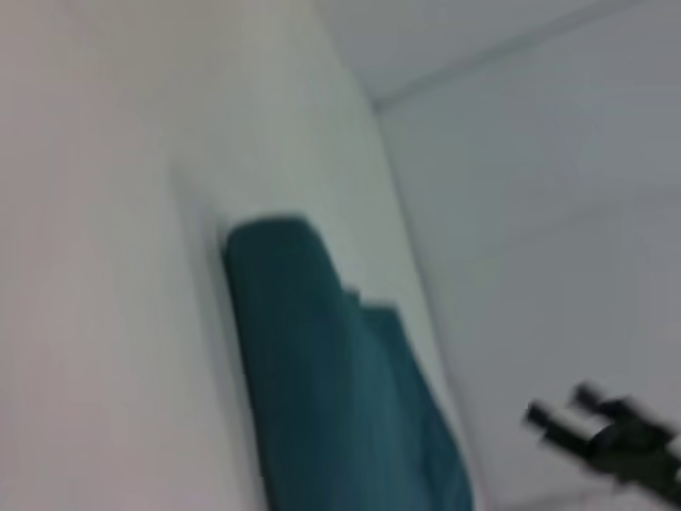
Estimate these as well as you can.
true distance the white counter located at x=106, y=267 to the folded shirt located at x=341, y=395 ... 142 millimeters
true distance the surface at x=133, y=151 to the surface at x=408, y=253 ... 671 millimeters
true distance the surface at x=206, y=132 to the surface at x=210, y=449 ... 221 millimeters
